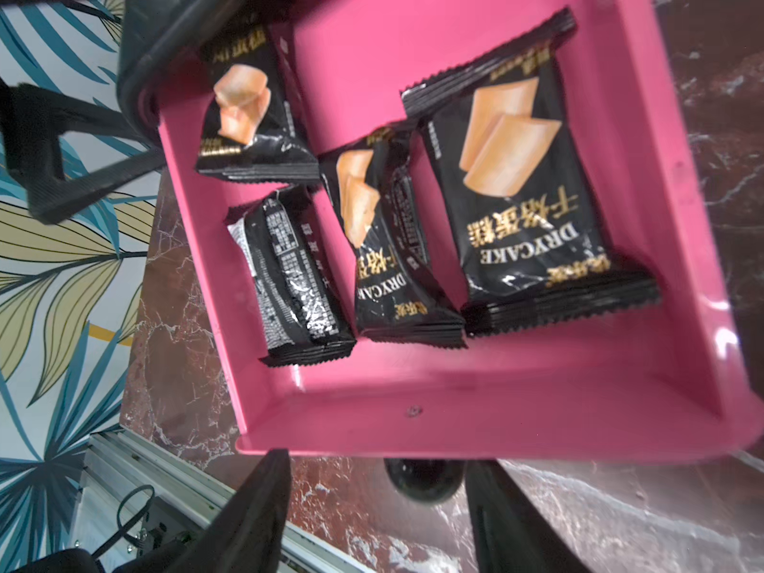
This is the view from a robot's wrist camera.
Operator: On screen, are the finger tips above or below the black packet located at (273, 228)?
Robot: Below.
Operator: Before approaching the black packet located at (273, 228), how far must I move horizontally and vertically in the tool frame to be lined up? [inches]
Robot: 1.9 inches to the left, 1.6 inches up.
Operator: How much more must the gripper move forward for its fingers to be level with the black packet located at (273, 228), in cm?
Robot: 8.2 centimeters.
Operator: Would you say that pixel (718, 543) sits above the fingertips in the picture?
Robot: No.
